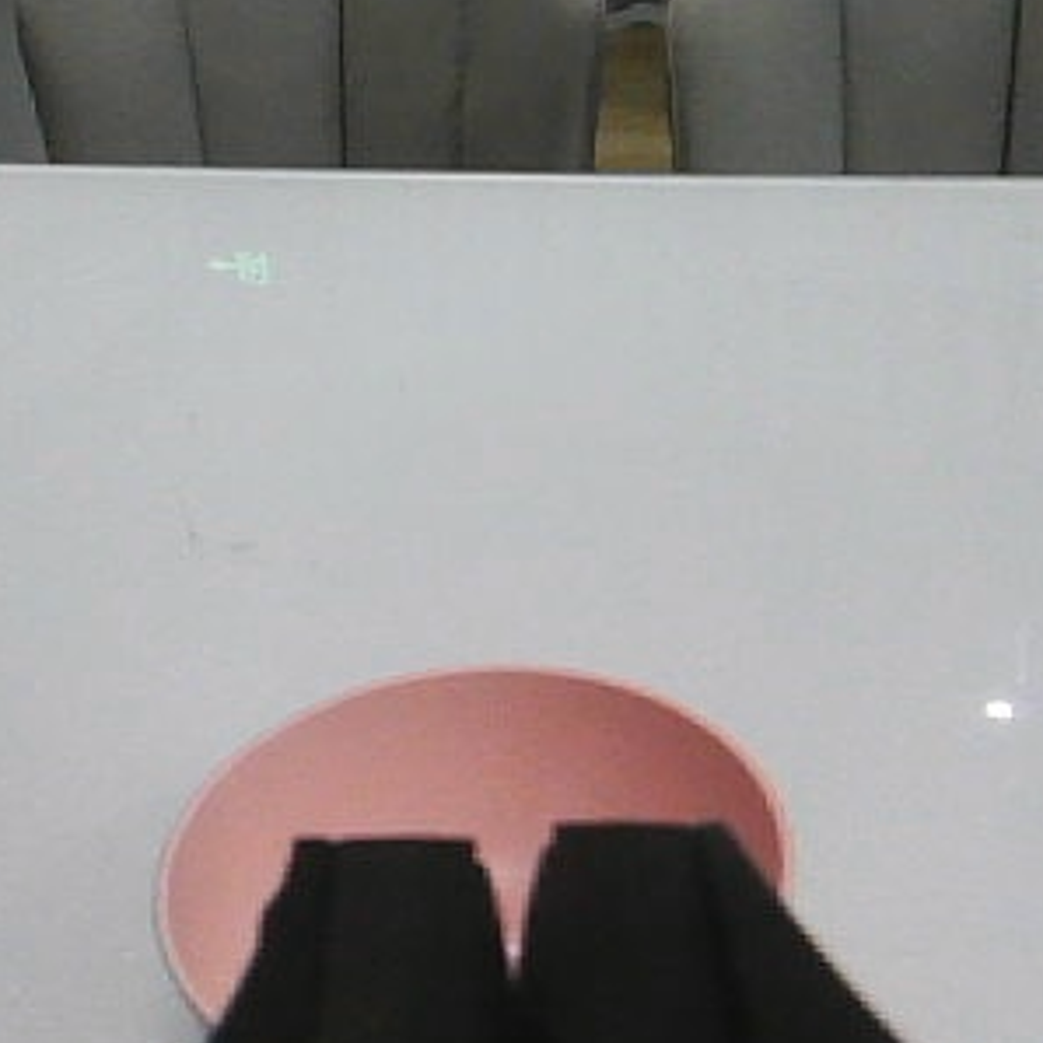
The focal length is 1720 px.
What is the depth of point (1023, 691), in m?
0.504
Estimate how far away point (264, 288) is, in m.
0.818
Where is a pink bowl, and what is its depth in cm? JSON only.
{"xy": [474, 803], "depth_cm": 43.1}
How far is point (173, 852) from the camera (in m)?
0.374
